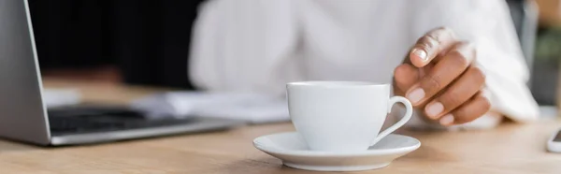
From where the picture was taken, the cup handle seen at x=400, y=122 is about 104.0 cm away.
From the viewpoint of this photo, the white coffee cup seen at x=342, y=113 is 100.9 cm away.
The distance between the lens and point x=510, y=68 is 144.8 cm.
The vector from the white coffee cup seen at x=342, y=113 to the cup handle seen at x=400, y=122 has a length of 6.1 cm.
